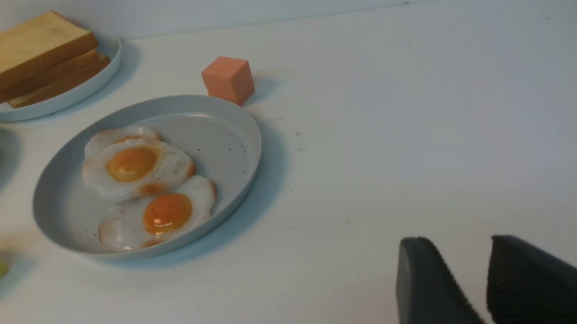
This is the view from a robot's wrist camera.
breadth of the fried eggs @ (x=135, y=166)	3.7in
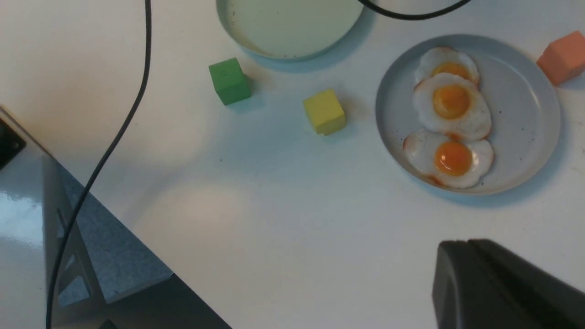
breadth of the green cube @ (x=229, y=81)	1.5in
